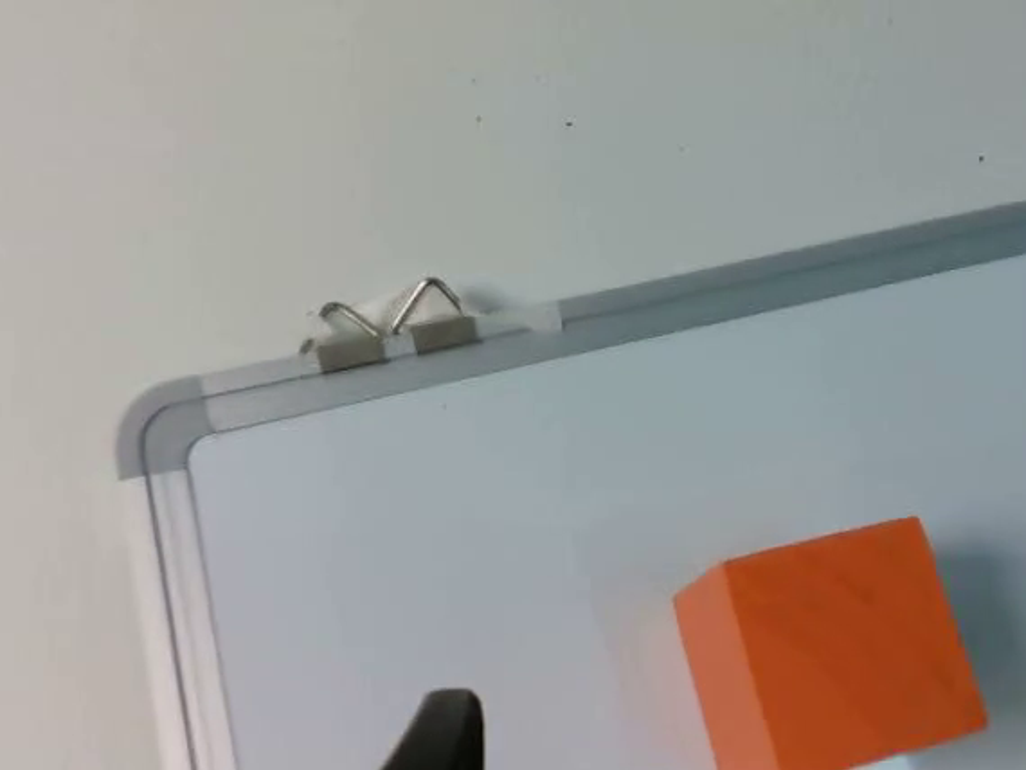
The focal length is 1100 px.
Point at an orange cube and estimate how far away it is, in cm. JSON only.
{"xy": [832, 653], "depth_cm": 25.2}
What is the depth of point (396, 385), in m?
0.322
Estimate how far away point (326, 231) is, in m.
0.344
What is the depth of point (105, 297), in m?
0.328
